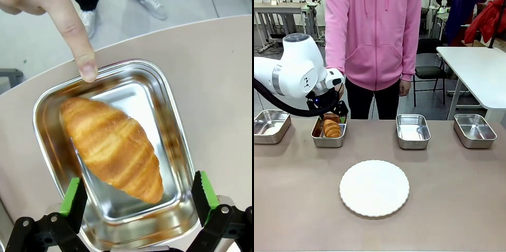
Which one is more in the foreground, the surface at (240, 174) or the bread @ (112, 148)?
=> bread @ (112, 148)
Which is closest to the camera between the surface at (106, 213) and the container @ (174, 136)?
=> container @ (174, 136)
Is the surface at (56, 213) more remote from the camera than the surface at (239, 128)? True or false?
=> False
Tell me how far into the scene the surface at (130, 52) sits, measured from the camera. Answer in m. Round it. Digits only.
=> 0.21
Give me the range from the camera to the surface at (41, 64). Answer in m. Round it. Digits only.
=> 1.14
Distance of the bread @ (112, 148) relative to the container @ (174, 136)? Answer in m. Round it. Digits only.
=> 0.06
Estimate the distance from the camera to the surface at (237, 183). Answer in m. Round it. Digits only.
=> 0.23
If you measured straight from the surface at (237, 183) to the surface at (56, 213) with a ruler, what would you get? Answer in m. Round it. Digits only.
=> 0.24
